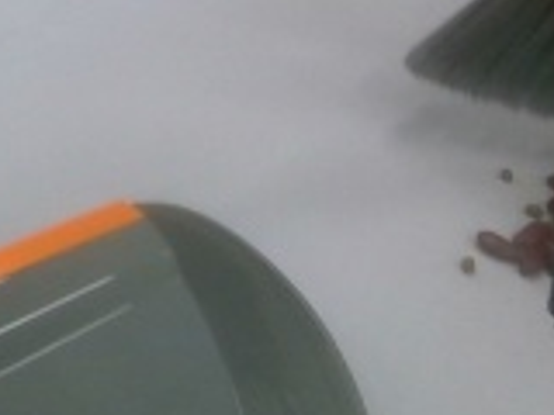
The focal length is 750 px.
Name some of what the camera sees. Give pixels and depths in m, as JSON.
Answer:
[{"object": "pan", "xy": [95, 409], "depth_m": 0.198}]

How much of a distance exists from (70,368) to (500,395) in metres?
0.123

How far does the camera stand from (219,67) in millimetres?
343

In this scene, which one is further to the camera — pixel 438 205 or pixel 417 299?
pixel 438 205

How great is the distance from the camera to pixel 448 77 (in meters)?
0.309

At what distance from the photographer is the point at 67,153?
27.8cm

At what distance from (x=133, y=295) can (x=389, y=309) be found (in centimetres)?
8.2

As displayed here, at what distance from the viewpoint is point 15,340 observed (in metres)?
0.205

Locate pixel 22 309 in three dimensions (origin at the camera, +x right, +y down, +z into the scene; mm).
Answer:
(-74, 30, 213)

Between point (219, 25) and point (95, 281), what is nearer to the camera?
point (95, 281)

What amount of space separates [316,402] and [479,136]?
16.3cm

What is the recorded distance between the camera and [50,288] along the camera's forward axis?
22.0 centimetres

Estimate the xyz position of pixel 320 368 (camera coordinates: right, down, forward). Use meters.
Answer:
(0.011, 0.046, 0.228)

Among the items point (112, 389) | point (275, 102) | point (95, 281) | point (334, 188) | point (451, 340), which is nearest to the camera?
point (112, 389)

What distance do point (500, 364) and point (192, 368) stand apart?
9.4 centimetres

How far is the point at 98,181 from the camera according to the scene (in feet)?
0.882

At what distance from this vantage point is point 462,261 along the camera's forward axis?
0.905 ft

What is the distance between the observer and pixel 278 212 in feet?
0.905
